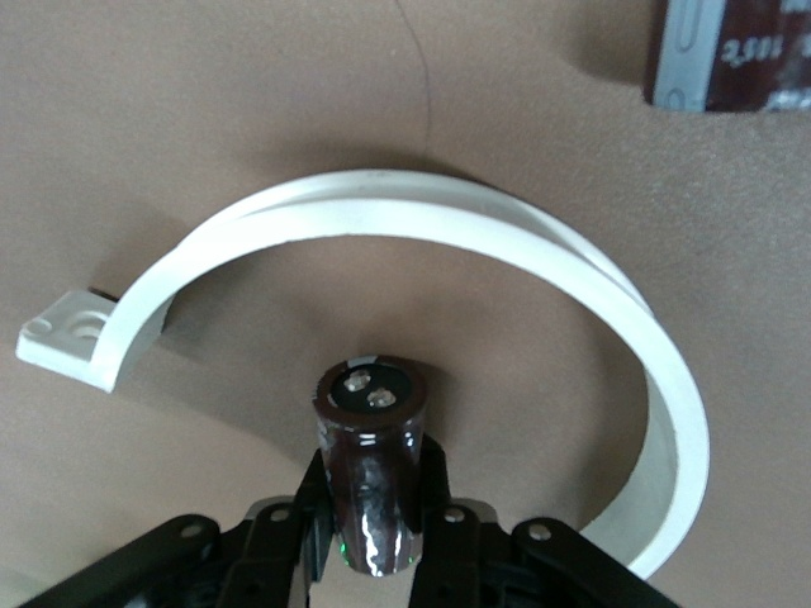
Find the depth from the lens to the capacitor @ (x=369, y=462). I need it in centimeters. Depth: 12.2 centimeters.
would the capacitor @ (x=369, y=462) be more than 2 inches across no
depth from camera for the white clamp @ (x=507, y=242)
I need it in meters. That's 0.093 meters.
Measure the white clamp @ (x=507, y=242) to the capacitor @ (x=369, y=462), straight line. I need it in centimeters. 6.5 centimeters or so.
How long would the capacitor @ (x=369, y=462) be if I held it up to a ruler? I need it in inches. around 2.5 inches
